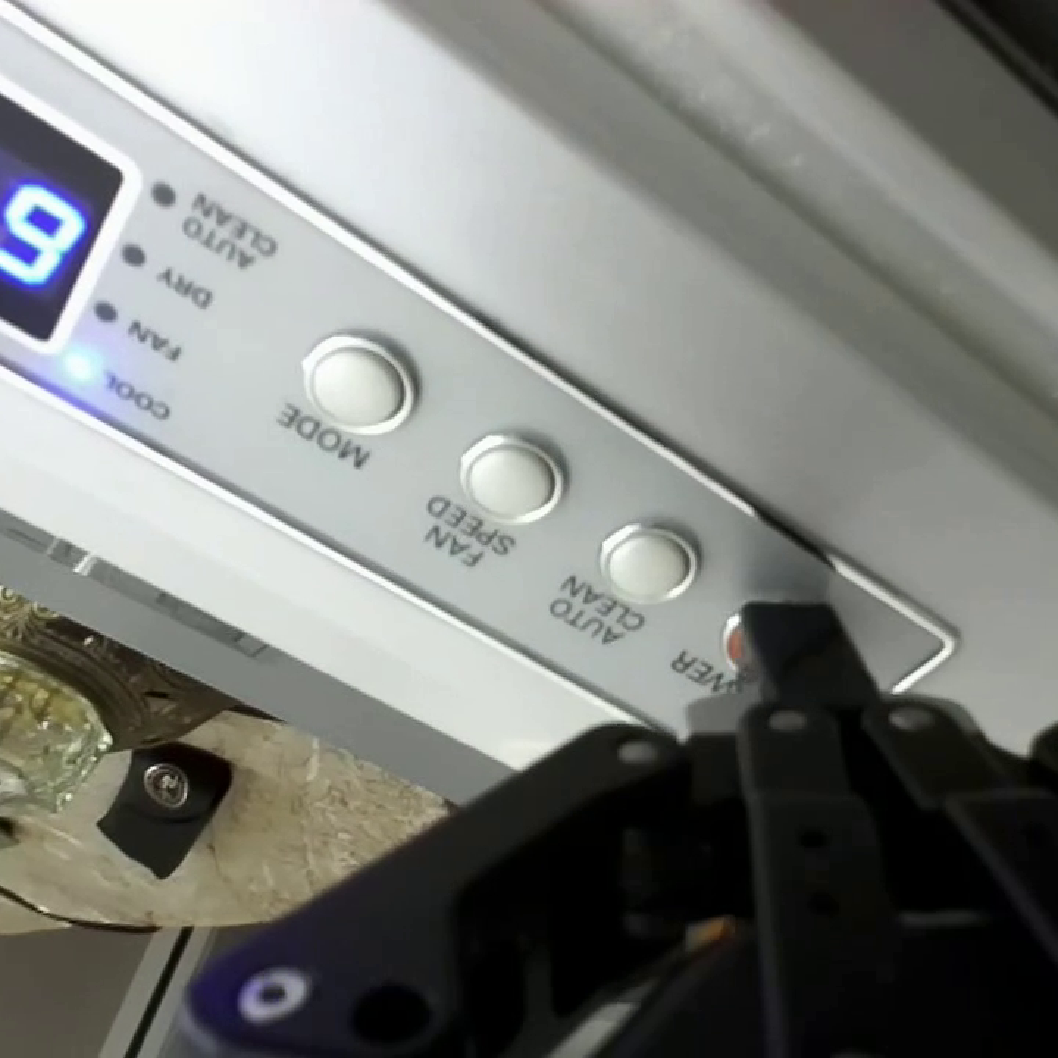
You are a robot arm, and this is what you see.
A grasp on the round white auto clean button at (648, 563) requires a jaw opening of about 0.016 m.
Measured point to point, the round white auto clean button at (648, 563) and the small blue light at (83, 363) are 0.090 m apart.
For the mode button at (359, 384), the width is 0.016 m.
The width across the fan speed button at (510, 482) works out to 0.016 m.
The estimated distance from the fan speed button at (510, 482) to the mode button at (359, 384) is 0.027 m.
